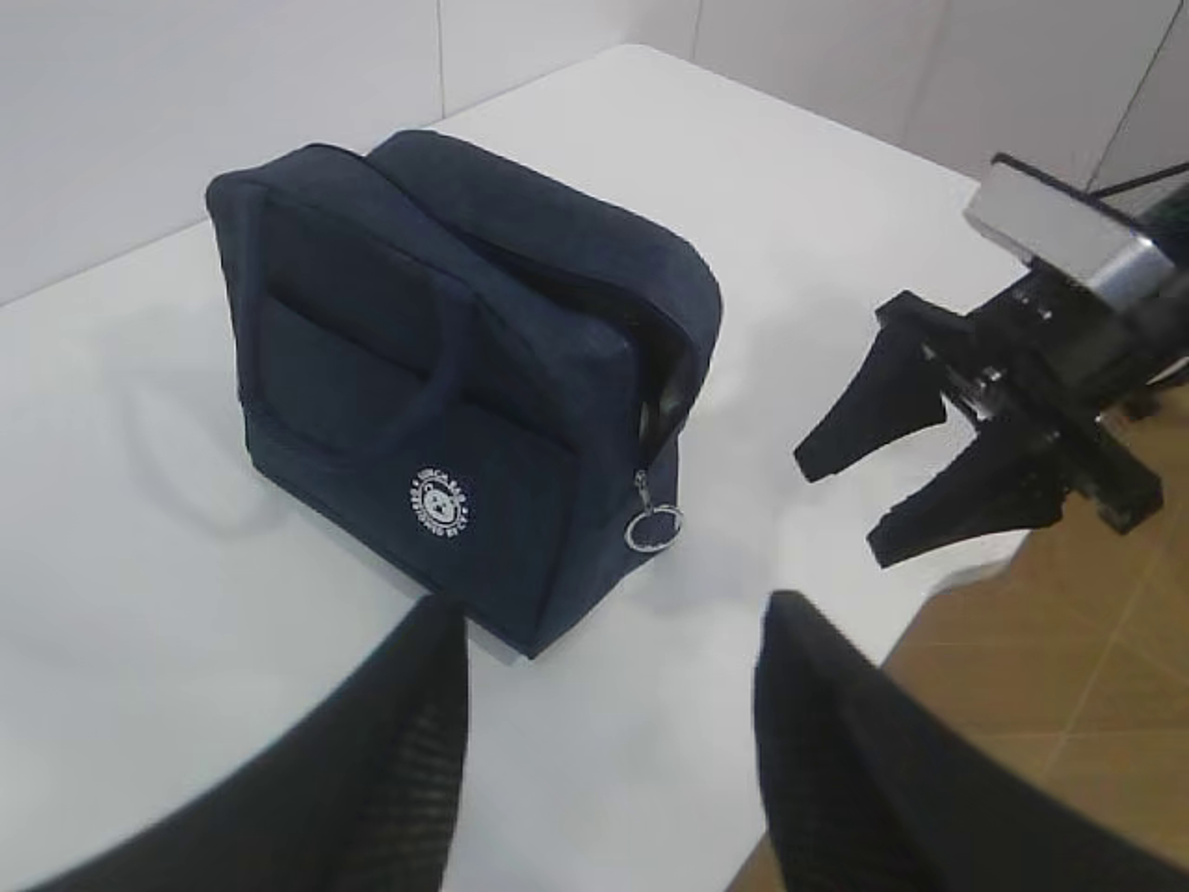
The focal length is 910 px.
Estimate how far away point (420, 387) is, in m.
0.399
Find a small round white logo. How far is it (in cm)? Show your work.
Position in the image: (441, 502)
Edges: (419, 472), (460, 534)
Apparent size = sqrt((460 - 419)^2 + (534 - 472)^2) = 74 px
True size ≈ 3.6 cm
Distance = focal length * true size / apparent size = 910 * 3.6 / 74 = 44.3 cm
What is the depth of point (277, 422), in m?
0.451
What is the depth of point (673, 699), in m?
0.438
